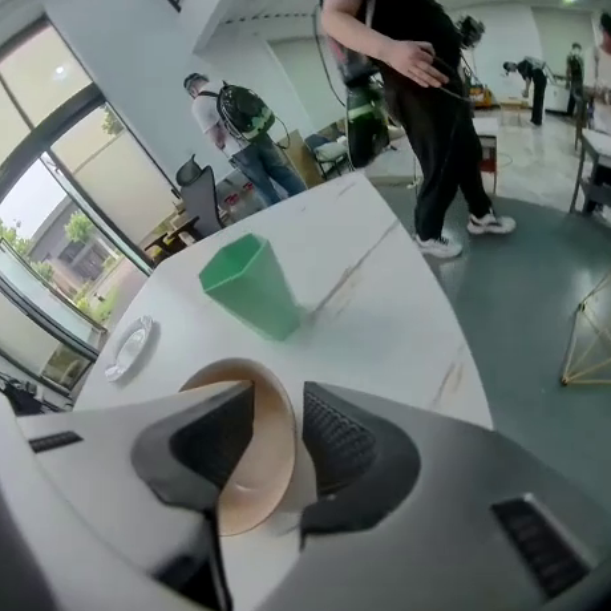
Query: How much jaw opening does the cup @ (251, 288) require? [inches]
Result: 2.1
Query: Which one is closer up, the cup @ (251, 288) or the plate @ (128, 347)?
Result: cup
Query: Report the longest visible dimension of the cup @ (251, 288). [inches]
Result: 4.2
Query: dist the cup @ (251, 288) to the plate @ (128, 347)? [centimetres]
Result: 39.1
